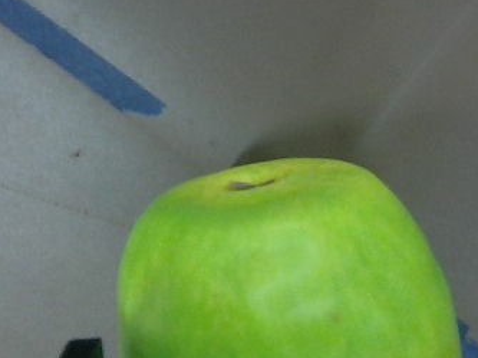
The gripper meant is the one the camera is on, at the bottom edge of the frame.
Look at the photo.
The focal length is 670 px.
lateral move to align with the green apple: left: 0.005 m
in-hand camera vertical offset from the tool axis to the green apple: up: 0.022 m
